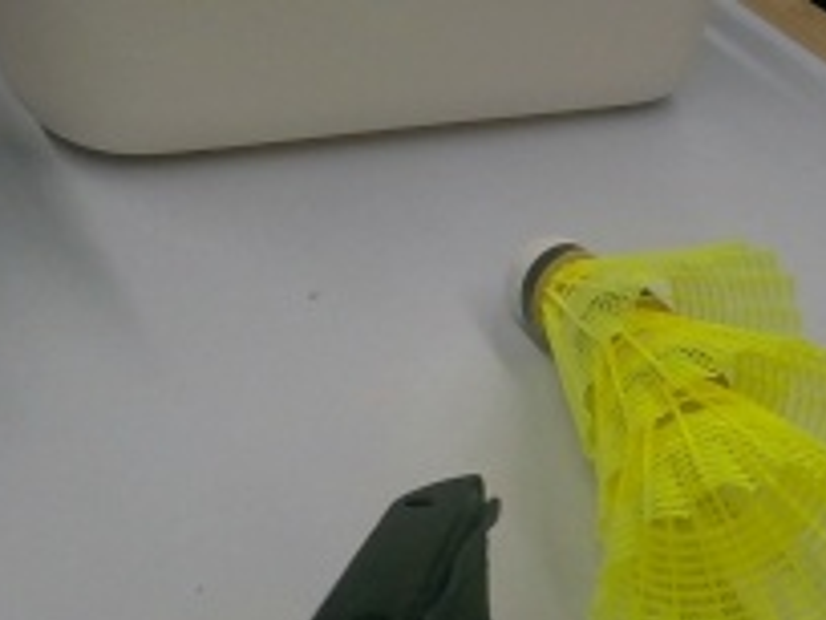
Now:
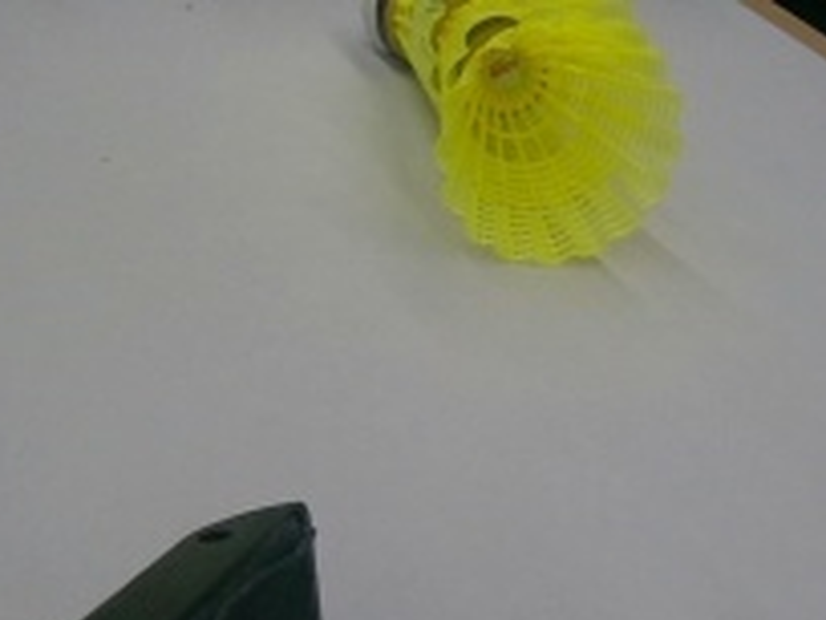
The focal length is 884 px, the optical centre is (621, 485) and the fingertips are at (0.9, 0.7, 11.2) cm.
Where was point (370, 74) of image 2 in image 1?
[508, 356]
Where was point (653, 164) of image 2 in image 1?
out of view
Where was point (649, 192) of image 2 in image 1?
out of view
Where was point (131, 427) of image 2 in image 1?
out of view
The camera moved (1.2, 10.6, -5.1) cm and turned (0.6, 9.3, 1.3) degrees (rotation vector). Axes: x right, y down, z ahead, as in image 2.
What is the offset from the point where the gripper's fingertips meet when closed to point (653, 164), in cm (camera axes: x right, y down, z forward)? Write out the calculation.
Same point in image 1: out of view, so can't triangulate
Depth ~ 24.0 cm
Right of the camera = (x - centre x) * depth / focal length = (653 - 621) * 24.0 / 884 = 0.9 cm
Down from the camera = (y - centre y) * depth / focal length = (164 - 485) * 24.0 / 884 = -8.7 cm
From the fingertips = (right, down, depth) - fingertips = (0.9, -8.7, 24.0) - (0.9, 0.7, 11.2) = (0.0, -9.4, 12.8) cm
Between the fingers? no
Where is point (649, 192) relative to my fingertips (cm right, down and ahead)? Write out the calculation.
Same point in image 1: out of view, so can't triangulate
Depth ~ 24.2 cm
Right of the camera = (x - centre x) * depth / focal length = (649 - 621) * 24.2 / 884 = 0.8 cm
Down from the camera = (y - centre y) * depth / focal length = (192 - 485) * 24.2 / 884 = -8.0 cm
From the fingertips = (right, down, depth) - fingertips = (0.8, -8.0, 24.2) - (0.9, 0.7, 11.2) = (-0.1, -8.7, 13.0) cm
Between the fingers? no
